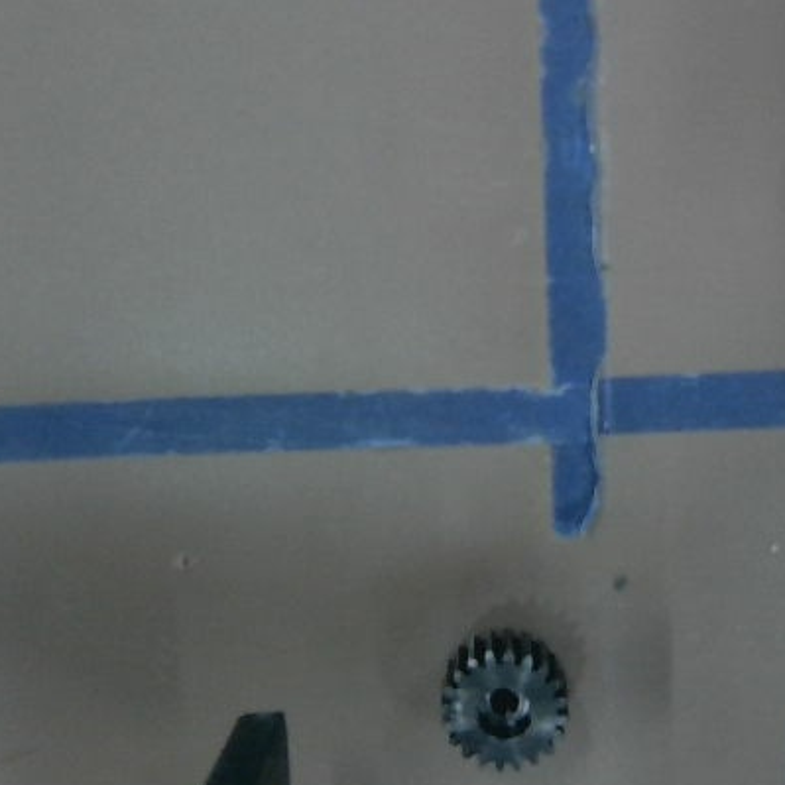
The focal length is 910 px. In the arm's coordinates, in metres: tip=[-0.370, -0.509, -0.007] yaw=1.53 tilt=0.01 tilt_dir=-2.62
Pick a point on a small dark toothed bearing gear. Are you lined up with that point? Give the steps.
Small dark toothed bearing gear: at (502, 703)
Spot straight below the gripper: (536, 736)
Offset right in the image ≈ -0.006 m
Offset up in the image ≈ 0.006 m
Image right, in the arm's axes = (cos(yaw), sin(yaw)) = (cos(1.53), sin(1.53)) = (0.041, 0.999)
Image up, in the arm's axes = (-sin(yaw), cos(yaw)) = (-0.999, 0.041)
Move = offset right × image right + offset up × image up = -0.006 × (0.041, 0.999) + 0.006 × (-0.999, 0.041) = (-0.006, -0.006) m
Target = tip + move = (-0.370, -0.509) + (-0.006, -0.006) = (-0.376, -0.515) m
Length of the move = √((-0.006)² + (-0.006)²) = 0.008 m
Lined up (within 0.02 m)? 0.008 < 0.02, so yes
